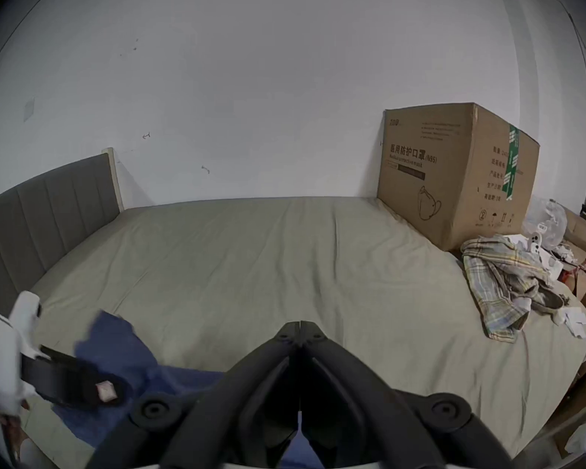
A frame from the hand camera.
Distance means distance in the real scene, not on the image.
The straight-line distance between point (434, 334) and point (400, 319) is 3 inches.
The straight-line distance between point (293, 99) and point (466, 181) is 32 inches.
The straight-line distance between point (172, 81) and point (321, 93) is 30 inches.
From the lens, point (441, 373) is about 9 inches away.
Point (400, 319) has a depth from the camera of 14 inches.
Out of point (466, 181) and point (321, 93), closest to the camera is point (466, 181).
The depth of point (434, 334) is 12 inches.
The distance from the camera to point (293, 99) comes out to 35 inches.
